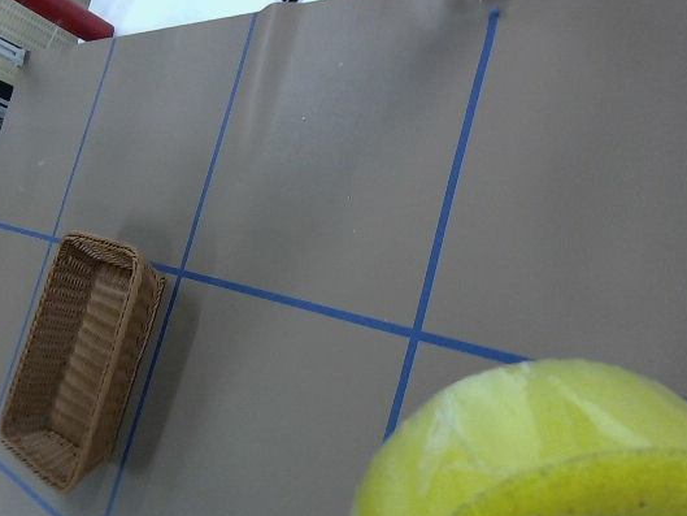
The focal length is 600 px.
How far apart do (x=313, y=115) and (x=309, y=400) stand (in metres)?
0.36

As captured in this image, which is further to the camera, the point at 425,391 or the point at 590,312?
the point at 425,391

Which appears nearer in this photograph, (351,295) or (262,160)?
(351,295)

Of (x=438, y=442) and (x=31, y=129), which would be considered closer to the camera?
(x=438, y=442)

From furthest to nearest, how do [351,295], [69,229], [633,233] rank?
[69,229]
[351,295]
[633,233]

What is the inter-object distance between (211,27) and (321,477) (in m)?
0.71

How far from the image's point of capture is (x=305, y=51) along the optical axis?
0.81 m

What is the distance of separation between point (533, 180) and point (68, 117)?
0.97 m

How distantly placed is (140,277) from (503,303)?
48.8 cm

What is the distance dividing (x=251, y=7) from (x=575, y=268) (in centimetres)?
81.0

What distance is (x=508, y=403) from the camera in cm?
13.8

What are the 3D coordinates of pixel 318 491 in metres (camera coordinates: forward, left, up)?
(0.623, 0.026, -0.246)

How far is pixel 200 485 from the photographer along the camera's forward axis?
0.73 metres

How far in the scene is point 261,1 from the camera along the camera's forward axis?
3.513 ft

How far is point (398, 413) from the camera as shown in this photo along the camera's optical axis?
0.59 metres

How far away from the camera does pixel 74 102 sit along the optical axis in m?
1.19

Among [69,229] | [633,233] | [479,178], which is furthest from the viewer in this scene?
[69,229]

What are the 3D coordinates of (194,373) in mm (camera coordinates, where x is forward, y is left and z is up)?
(786, 198, -153)

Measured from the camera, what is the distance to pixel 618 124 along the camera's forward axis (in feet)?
1.77

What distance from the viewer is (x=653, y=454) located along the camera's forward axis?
4.62 inches

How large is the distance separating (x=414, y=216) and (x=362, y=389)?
0.19 meters

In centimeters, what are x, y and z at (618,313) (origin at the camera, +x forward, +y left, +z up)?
(49.8, -22.7, -4.6)

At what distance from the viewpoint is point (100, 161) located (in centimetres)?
107.2
